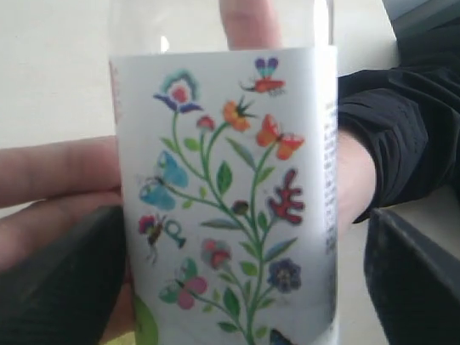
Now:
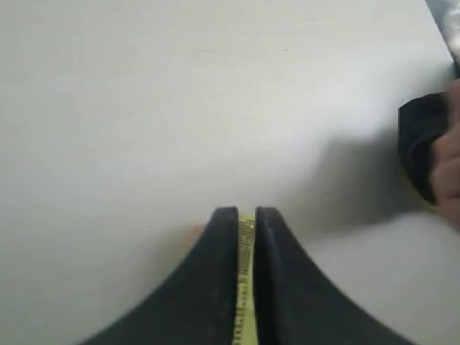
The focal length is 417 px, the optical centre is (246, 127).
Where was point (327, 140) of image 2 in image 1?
hidden
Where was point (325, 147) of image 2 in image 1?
hidden
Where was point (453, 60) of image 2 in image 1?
[396, 41]
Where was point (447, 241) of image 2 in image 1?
hidden
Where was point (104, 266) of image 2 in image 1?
out of view
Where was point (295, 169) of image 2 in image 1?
hidden
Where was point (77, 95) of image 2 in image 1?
out of view
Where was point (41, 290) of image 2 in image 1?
out of view
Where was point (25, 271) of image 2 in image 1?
out of view
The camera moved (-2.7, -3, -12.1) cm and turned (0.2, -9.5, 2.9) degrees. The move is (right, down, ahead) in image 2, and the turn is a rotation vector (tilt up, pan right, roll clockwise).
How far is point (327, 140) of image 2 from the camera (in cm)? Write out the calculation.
In image 1: hidden, so can't triangulate
Depth by eye ≈ 51.5 cm
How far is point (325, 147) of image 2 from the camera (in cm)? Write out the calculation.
In image 1: hidden, so can't triangulate
Depth by eye ≈ 50.8 cm
